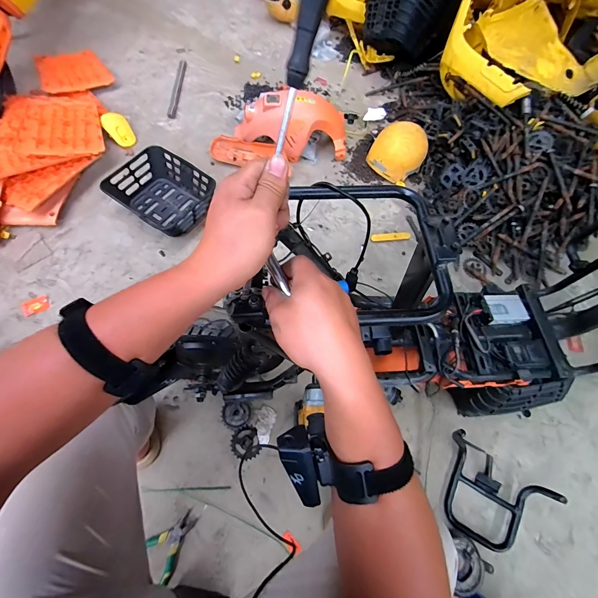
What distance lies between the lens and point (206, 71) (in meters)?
1.55

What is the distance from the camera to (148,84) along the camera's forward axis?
1430 millimetres

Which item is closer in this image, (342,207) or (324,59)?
(342,207)

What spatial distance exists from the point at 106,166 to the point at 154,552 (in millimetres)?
1224

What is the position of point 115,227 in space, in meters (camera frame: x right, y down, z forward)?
(-0.622, -0.243, 1.067)

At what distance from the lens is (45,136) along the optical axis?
1106 mm

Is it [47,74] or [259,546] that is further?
[47,74]

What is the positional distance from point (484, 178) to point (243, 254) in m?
1.17

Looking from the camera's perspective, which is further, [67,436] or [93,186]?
[93,186]

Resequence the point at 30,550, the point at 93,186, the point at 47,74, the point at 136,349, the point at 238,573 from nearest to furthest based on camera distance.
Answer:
the point at 136,349 < the point at 30,550 < the point at 238,573 < the point at 93,186 < the point at 47,74

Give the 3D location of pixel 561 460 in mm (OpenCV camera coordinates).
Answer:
(724, 443, 867)

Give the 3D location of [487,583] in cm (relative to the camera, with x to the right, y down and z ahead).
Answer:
(45.1, 68.1, 75.3)

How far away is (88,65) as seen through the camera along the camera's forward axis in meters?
1.39

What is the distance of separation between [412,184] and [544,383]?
83.3 centimetres

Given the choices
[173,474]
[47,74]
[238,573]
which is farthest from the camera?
[47,74]

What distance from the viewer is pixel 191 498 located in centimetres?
78.4

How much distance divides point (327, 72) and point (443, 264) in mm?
1469

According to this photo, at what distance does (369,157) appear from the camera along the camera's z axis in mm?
1230

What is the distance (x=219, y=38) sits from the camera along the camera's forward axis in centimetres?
148.9

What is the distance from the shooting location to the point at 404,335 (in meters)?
0.73

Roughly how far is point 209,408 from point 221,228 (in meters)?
0.73

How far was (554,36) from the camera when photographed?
3.773 ft

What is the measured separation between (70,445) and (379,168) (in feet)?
4.04
